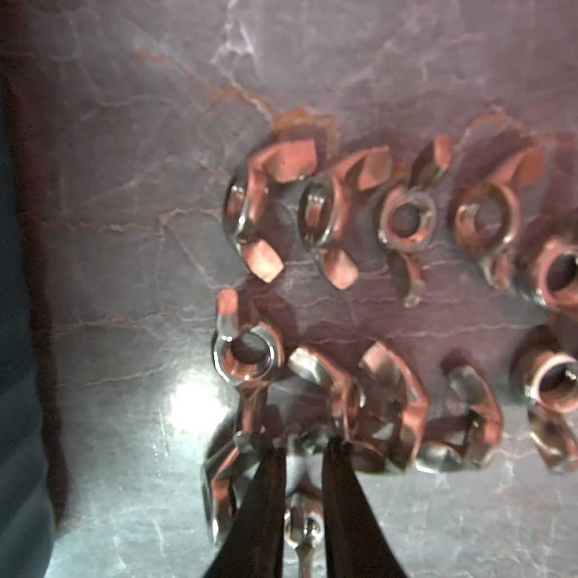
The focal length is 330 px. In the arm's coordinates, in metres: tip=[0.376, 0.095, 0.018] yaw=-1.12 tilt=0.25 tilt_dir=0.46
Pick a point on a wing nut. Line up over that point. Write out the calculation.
Wing nut: pixel (303, 531)
Spot straight below the gripper: (301, 453)
Gap right in the image ≈ 0.001 m
Gap up in the image ≈ -0.026 m
Image right, in the arm's axes = (cos(yaw), sin(yaw)) = (cos(-1.12), sin(-1.12)) = (0.436, -0.900)
Image up, in the arm's axes = (-sin(yaw), cos(yaw)) = (0.900, 0.436)
Move = gap right · image right + gap up · image up = 0.001 · (0.436, -0.900) + (-0.026) · (0.900, 0.436) = (-0.023, -0.012) m
Target = tip + move = (0.376, 0.095) + (-0.023, -0.012) = (0.353, 0.083) m
Length of the move = √((-0.023)² + (-0.012)²) = 0.026 m
Lined up already (within 0.02 m)? 0.026 ≥ 0.02, so no
